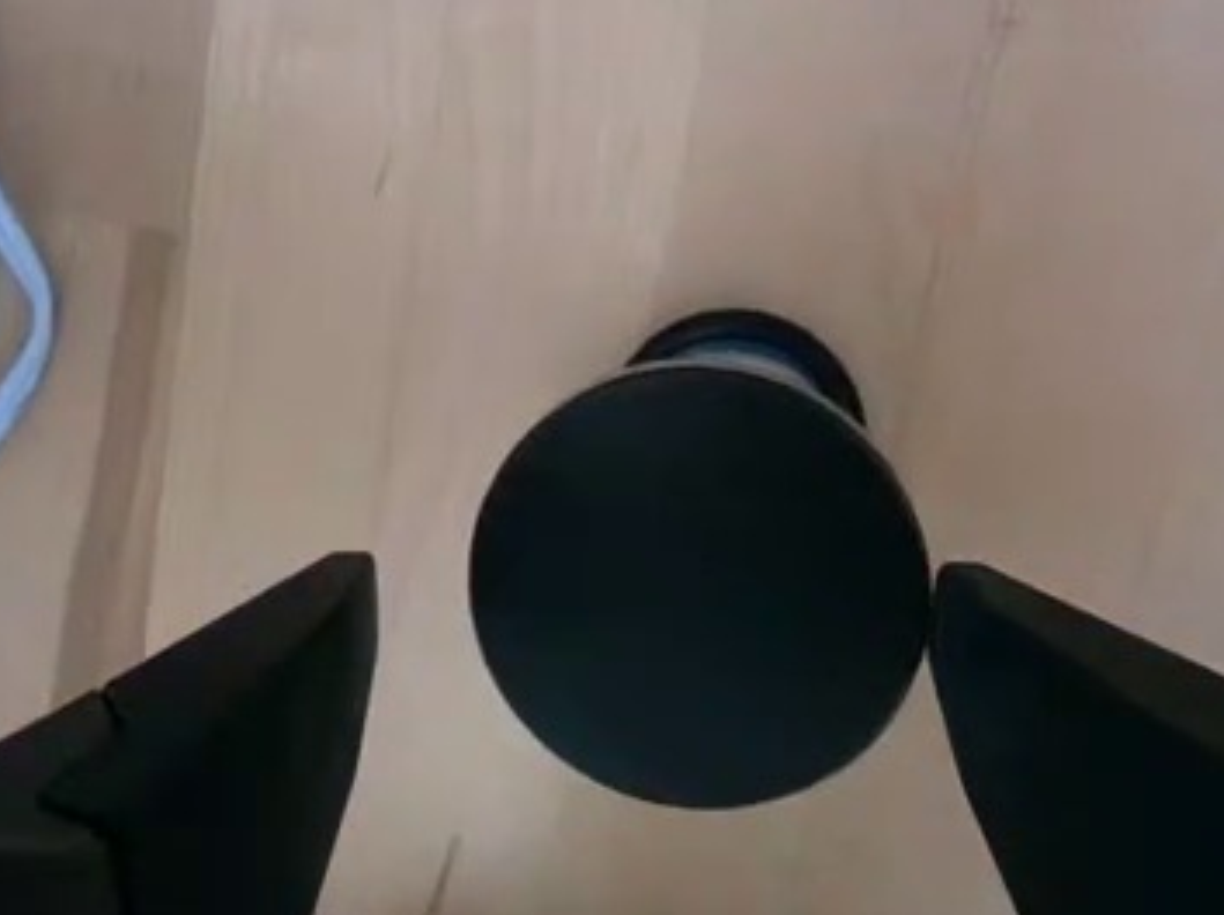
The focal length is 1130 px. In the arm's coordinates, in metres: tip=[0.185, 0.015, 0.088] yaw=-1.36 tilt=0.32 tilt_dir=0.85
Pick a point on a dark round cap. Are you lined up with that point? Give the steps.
Dark round cap: at (698, 552)
Going straight down, the gripper lands at: (648, 605)
Gap right in the picture ≈ 0.004 m
Gap up in the picture ≈ 0.006 m
Picture right, in the arm's axes = (cos(yaw), sin(yaw)) = (cos(-1.36), sin(-1.36)) = (0.209, -0.978)
Picture up, in the arm's axes = (-sin(yaw), cos(yaw)) = (0.978, 0.209)
Move = gap right × picture right + gap up × picture up = 0.004 × (0.209, -0.978) + 0.006 × (0.978, 0.209) = (0.007, -0.003) m
Target = tip + move = (0.185, 0.015) + (0.007, -0.003) = (0.192, 0.012) m
Length of the move = √(0.007² + (-0.003)²) = 0.008 m
Lined up (within 0.02 m)? 0.008 < 0.02, so yes
